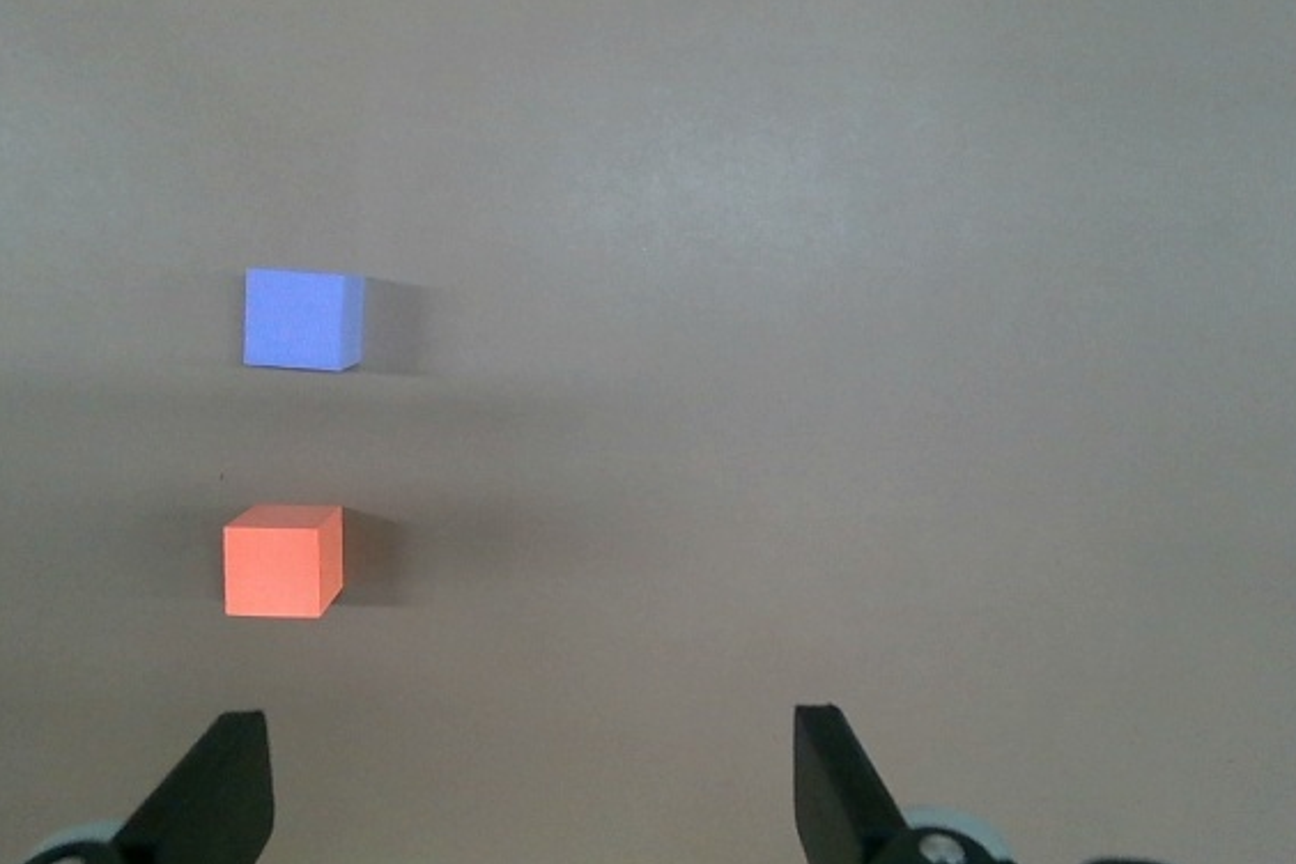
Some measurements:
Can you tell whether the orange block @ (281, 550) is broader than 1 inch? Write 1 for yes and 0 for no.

1

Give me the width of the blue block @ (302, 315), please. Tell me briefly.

That'd be about 2.8 inches.

